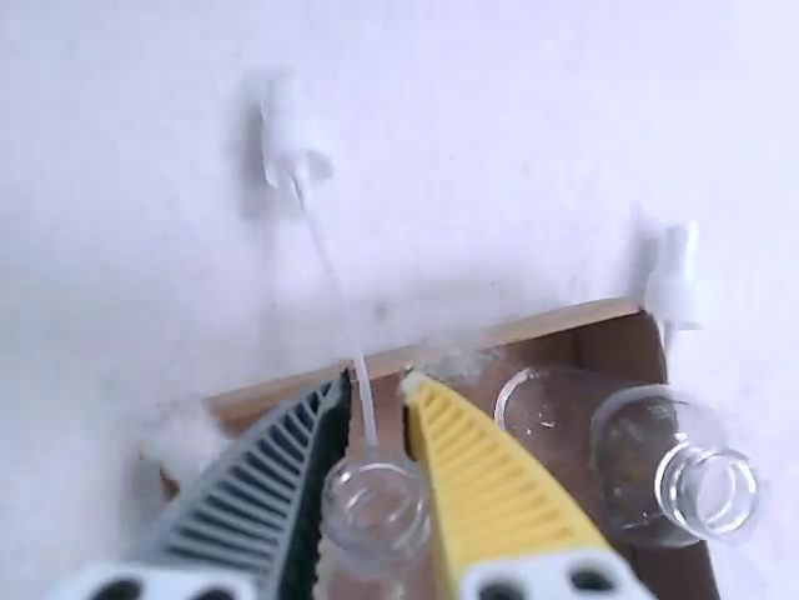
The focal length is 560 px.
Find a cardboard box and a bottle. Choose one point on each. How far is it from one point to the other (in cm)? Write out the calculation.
Cardboard box: at (606, 336), depth ≈ 19.6 cm
Bottle: at (678, 488), depth ≈ 12.7 cm
Offset in the image plane ≈ 3.1 cm
Depth offset = 19.6 - 12.7 = 6.9 cm
Distance = sqrt(offset in the image plane^2 + depth offset^2) = sqrt(3.1^2 + 6.9^2) = 7.6 cm
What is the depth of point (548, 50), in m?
0.230
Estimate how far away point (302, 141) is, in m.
0.212
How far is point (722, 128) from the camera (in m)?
0.239
